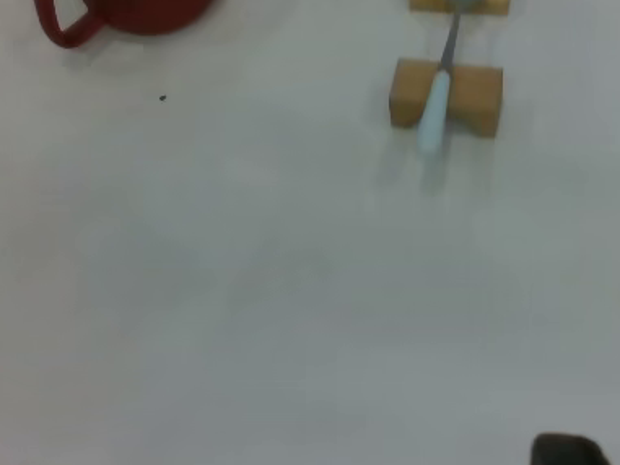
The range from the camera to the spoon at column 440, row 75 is 54.4 centimetres.
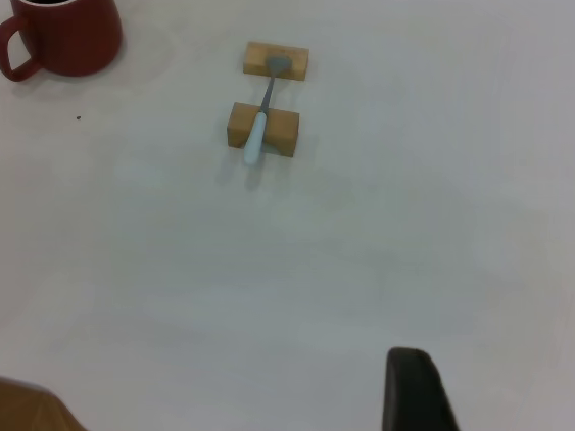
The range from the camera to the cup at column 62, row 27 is 54.3 centimetres.
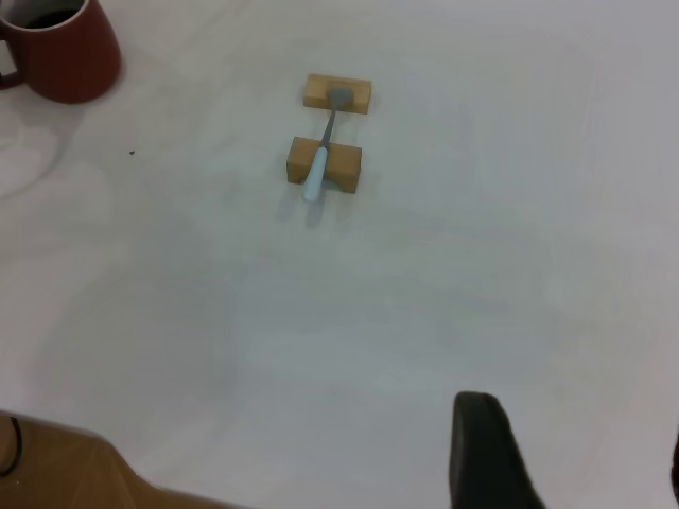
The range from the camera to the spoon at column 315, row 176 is 52.9 centimetres.
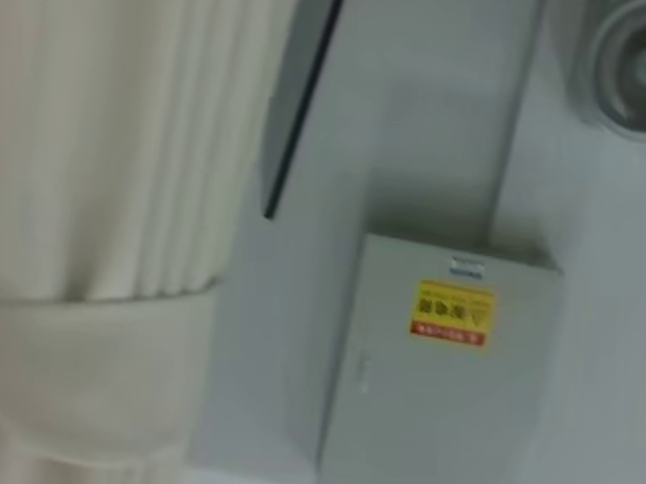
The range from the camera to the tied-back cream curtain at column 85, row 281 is 75.3 centimetres.
